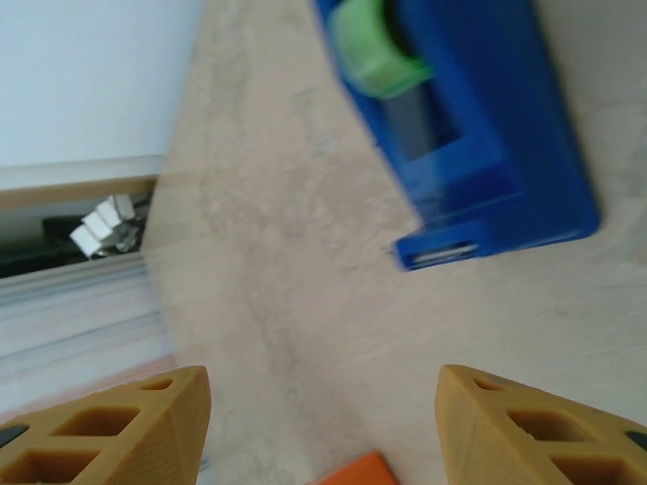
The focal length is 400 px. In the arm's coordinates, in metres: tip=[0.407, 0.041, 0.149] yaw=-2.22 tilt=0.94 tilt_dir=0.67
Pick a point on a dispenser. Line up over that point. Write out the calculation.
Dispenser: pixel (475, 131)
Spot straight below the gripper: (576, 267)
Gap right in the image ≈ -0.018 m
Gap up in the image ≈ 0.057 m
Image right, in the arm's axes = (cos(yaw), sin(yaw)) = (cos(-2.22), sin(-2.22)) = (-0.605, -0.797)
Image up, in the arm's axes = (-sin(yaw), cos(yaw)) = (0.797, -0.605)
Move = gap right × image right + gap up × image up = -0.018 × (-0.605, -0.797) + 0.057 × (0.797, -0.605) = (0.056, -0.020) m
Target = tip + move = (0.407, 0.041) + (0.056, -0.020) = (0.463, 0.021) m
Distance to move = √(0.056² + (-0.020)²) = 0.059 m
Lined up to begin with (within 0.02 m)? 0.059 ≥ 0.02, so no
